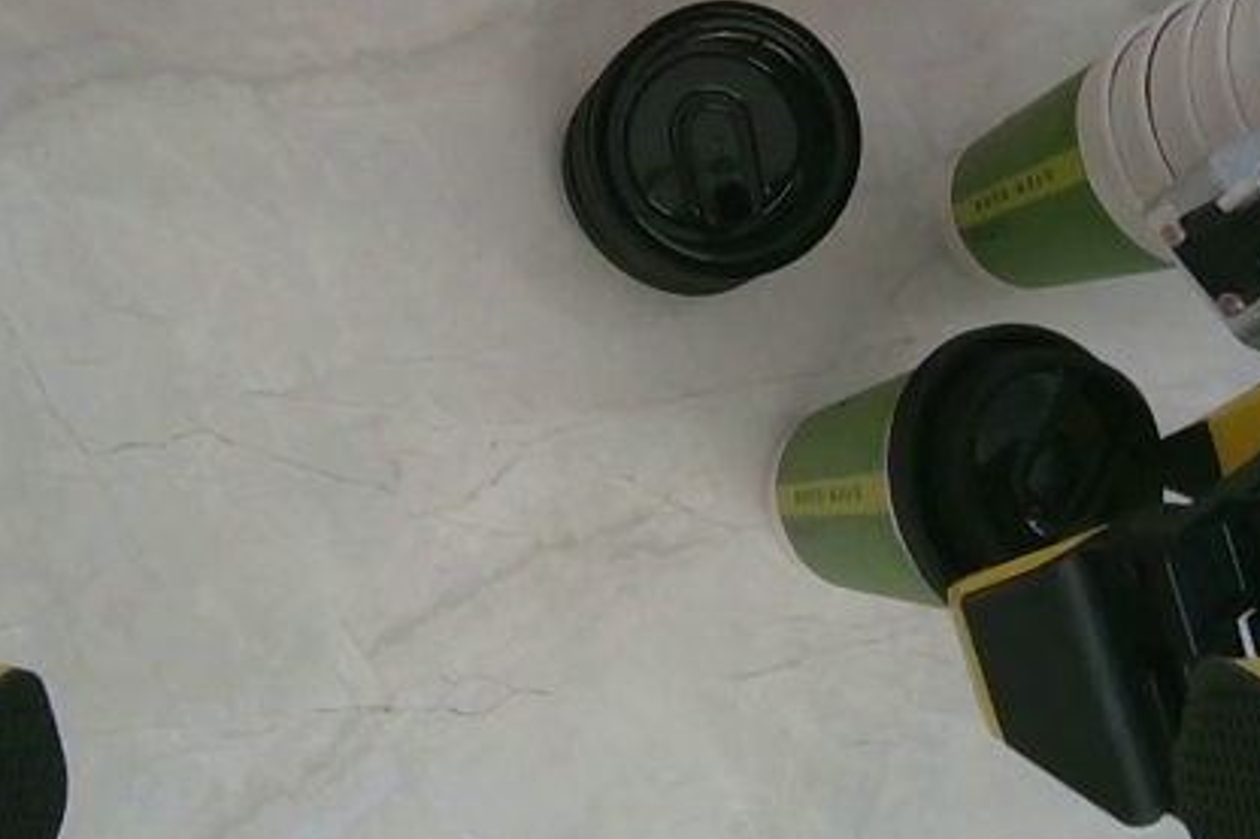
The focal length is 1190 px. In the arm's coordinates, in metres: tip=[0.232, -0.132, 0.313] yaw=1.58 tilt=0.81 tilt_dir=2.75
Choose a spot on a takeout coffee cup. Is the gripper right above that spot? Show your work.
Takeout coffee cup: at (961, 458)
Going straight down, the gripper lands at: (239, 645)
Gap right in the image ~ 0.172 m
Gap up in the image ~ 0.048 m
Image right, in the arm's axes = (cos(yaw), sin(yaw)) = (cos(1.58), sin(1.58)) = (-0.009, 1.000)
Image up, in the arm's axes = (-sin(yaw), cos(yaw)) = (-1.000, -0.009)
Move = gap right * image right + gap up * image up = 0.172 * (-0.009, 1.000) + 0.048 * (-1.000, -0.009) = (-0.050, 0.172) m
New position = tip + move = (0.232, -0.132) + (-0.050, 0.172) = (0.182, 0.040) m
Distance to move = sqrt((-0.050)**2 + 0.172**2) = 0.179 m
Lined up (within 0.02 m)? 0.179 >= 0.02, so no
